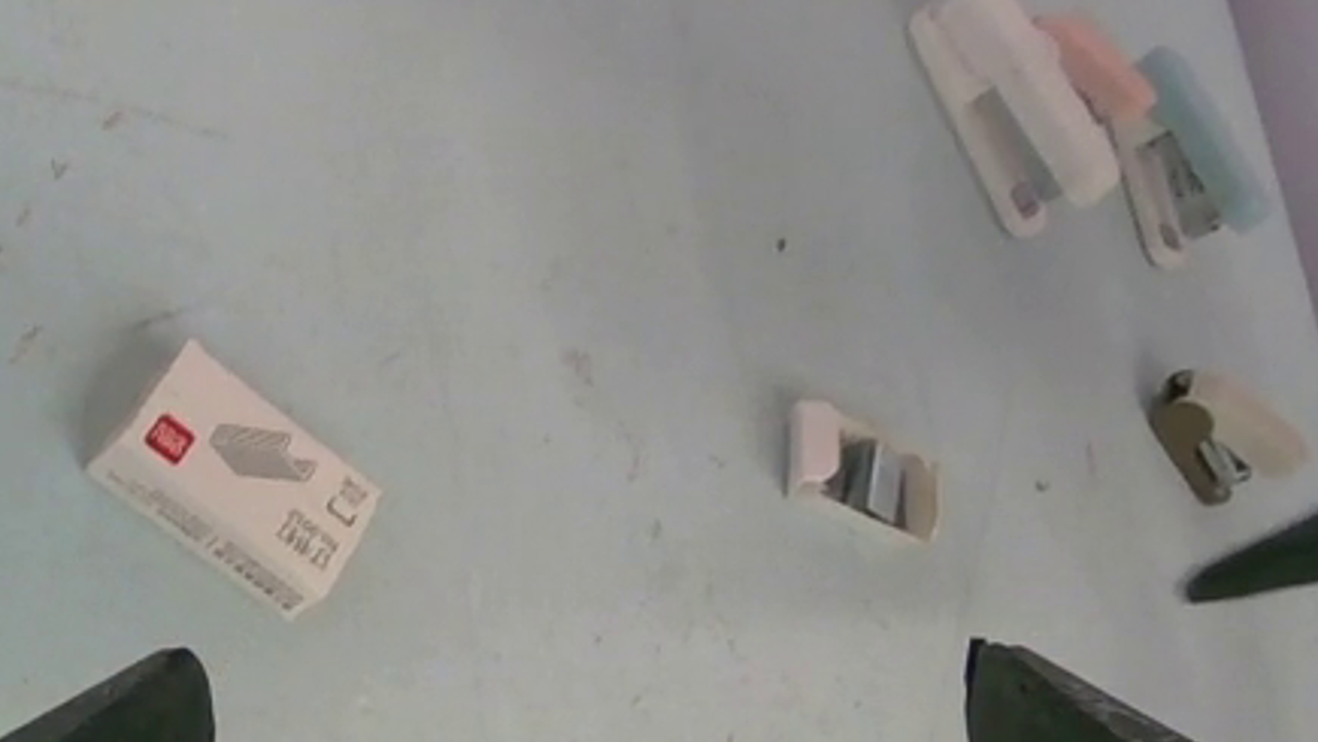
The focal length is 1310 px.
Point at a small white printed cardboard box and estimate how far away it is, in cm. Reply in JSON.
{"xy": [213, 467], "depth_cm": 26.9}
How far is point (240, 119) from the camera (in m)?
0.317
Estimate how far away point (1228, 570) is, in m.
0.282
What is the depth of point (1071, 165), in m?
0.526
